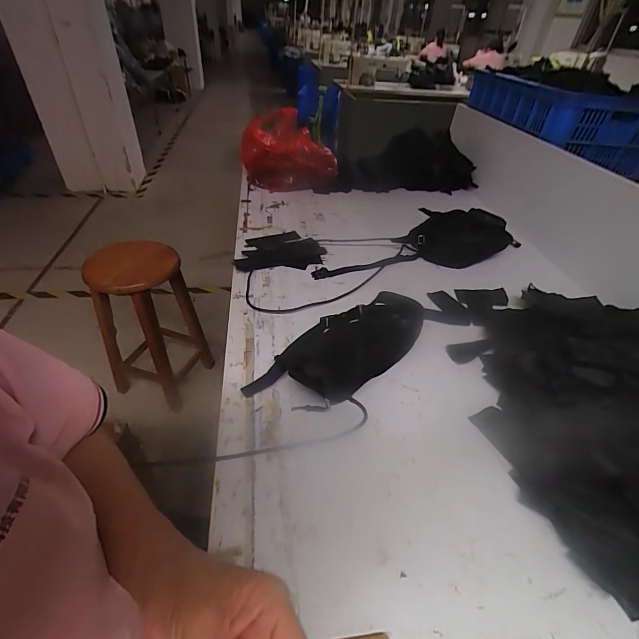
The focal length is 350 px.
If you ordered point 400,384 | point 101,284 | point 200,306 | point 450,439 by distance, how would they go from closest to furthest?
point 450,439
point 400,384
point 101,284
point 200,306

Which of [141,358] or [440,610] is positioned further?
[141,358]

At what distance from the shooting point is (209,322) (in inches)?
82.97

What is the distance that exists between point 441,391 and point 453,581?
0.28 m

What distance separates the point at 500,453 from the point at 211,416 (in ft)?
4.24

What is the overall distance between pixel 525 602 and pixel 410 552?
0.419 ft

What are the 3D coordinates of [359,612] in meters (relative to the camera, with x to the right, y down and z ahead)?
(0.042, 0.311, 0.375)

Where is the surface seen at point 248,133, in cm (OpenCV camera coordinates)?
(-25.5, -66.7, 126.3)

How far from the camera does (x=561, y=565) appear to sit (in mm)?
416

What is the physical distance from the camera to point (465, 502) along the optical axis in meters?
0.47

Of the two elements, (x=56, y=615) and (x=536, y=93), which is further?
(x=536, y=93)

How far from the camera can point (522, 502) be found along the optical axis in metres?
0.47

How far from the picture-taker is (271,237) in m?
0.99

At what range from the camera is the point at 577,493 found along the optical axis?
0.45 m

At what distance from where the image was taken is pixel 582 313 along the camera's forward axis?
0.73m

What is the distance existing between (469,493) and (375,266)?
569mm

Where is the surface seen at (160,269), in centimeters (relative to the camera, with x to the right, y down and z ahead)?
(-50.5, -15.8, 111.9)

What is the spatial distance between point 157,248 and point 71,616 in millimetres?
1157

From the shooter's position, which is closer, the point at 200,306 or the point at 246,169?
the point at 246,169

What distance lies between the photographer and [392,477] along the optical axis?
491mm

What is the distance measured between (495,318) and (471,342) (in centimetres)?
11.8

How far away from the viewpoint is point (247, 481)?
0.47m

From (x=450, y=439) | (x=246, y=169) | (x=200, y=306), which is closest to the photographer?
(x=450, y=439)
